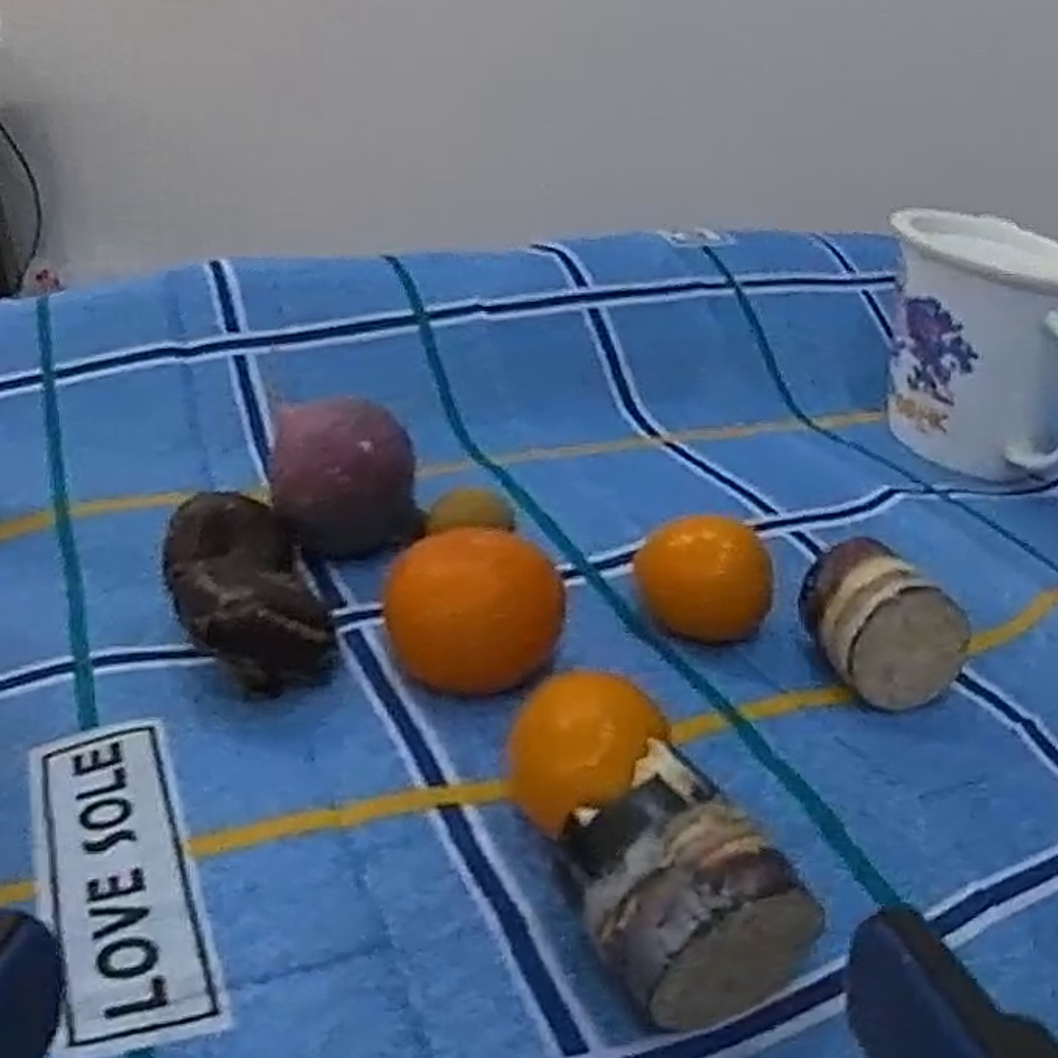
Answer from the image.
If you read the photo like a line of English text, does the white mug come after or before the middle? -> After
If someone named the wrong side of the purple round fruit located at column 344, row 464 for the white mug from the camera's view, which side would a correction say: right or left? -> Right
